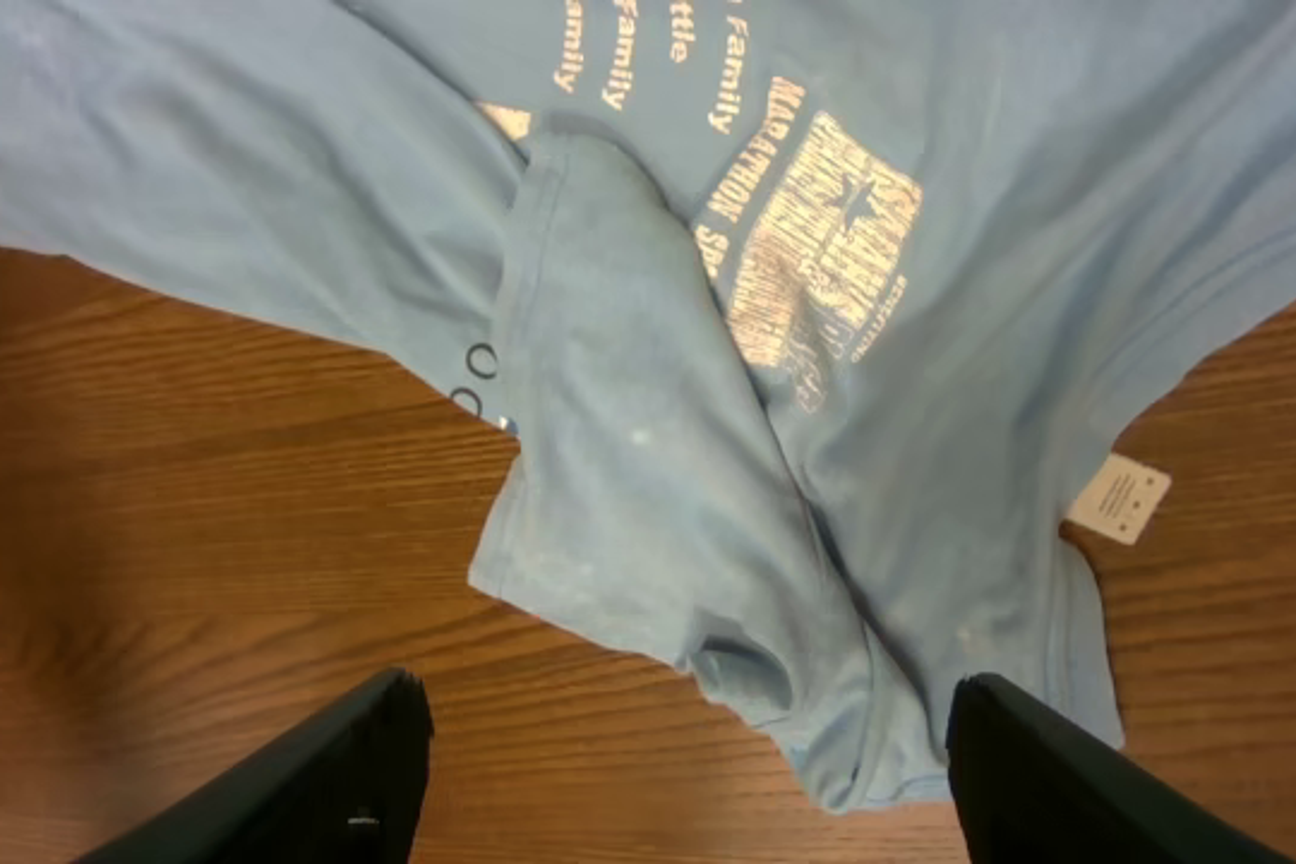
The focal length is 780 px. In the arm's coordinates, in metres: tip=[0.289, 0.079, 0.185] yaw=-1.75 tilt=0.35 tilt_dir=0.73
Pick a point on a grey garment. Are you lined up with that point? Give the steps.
Grey garment: pixel (872, 243)
Going straight down, the gripper lands at: (841, 414)
Offset right in the image ≈ 0.008 m
Offset up in the image ≈ 0.059 m
Image right, in the arm's axes = (cos(yaw), sin(yaw)) = (cos(-1.75), sin(-1.75)) = (-0.178, -0.984)
Image up, in the arm's axes = (-sin(yaw), cos(yaw)) = (0.984, -0.178)
Move = offset right × image right + offset up × image up = 0.008 × (-0.178, -0.984) + 0.059 × (0.984, -0.178) = (0.057, -0.018) m
Target = tip + move = (0.289, 0.079) + (0.057, -0.018) = (0.346, 0.061) m
Length of the move = √(0.057² + (-0.018)²) = 0.060 m
Lined up (within 0.02 m)? 0.060 ≥ 0.02, so no
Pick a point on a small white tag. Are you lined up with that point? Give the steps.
Small white tag: pixel (1117, 502)
Going straight down, the gripper lands at: (841, 414)
Offset right in the image ≈ 0.092 m
Offset up in the image ≈ -0.023 m
Image right, in the arm's axes = (cos(yaw), sin(yaw)) = (cos(-1.75), sin(-1.75)) = (-0.178, -0.984)
Image up, in the arm's axes = (-sin(yaw), cos(yaw)) = (0.984, -0.178)
Move = offset right × image right + offset up × image up = 0.092 × (-0.178, -0.984) + (-0.023) × (0.984, -0.178) = (-0.039, -0.086) m
Target = tip + move = (0.289, 0.079) + (-0.039, -0.086) = (0.250, -0.007) m
Length of the move = √((-0.039)² + (-0.086)²) = 0.094 m
Lined up (within 0.02 m)? 0.094 ≥ 0.02, so no
